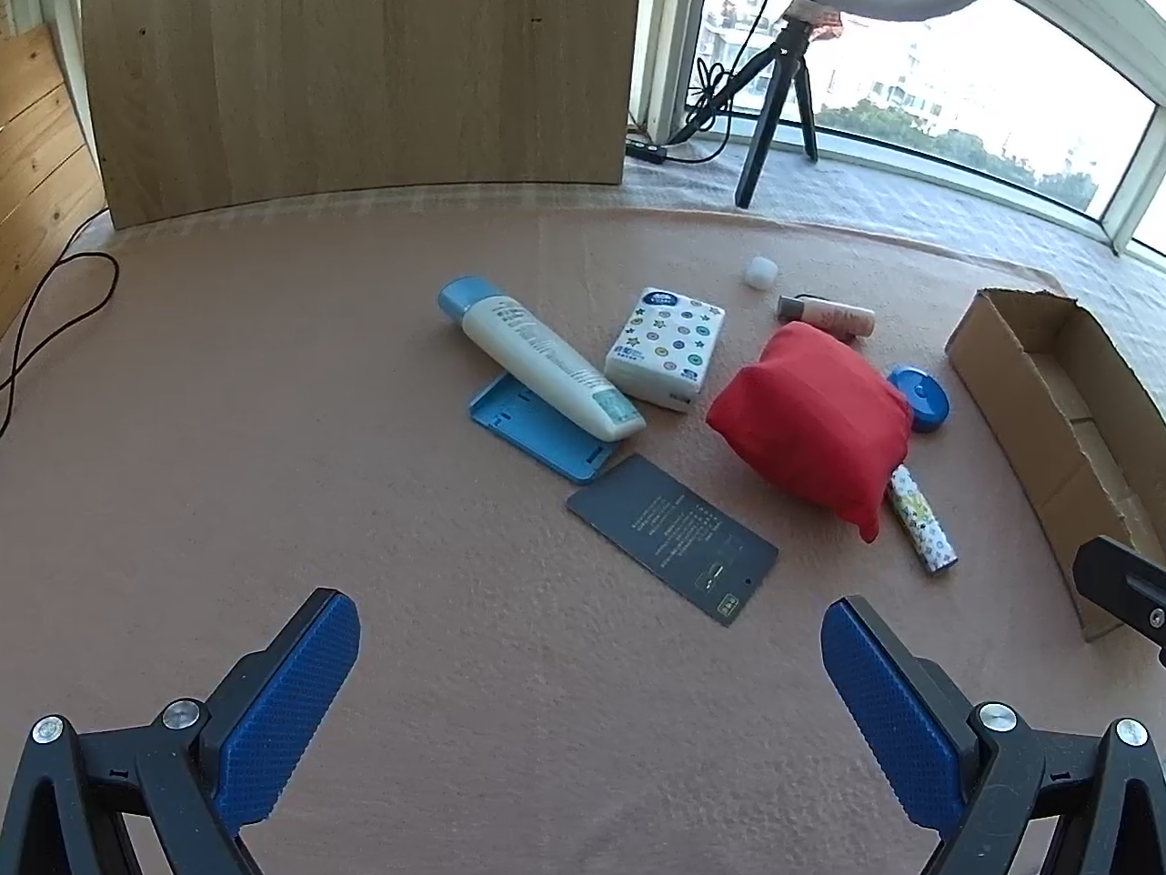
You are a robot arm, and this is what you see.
### Viewing this image upside down (turned, not mirrored), which side of the round blue tape measure is the bottle near <499, 324> on, left or right?
right

### Which direction, as seen by the camera, would carry the bottle near <499, 324> toward the round blue tape measure rather than away from it: left or right?
right

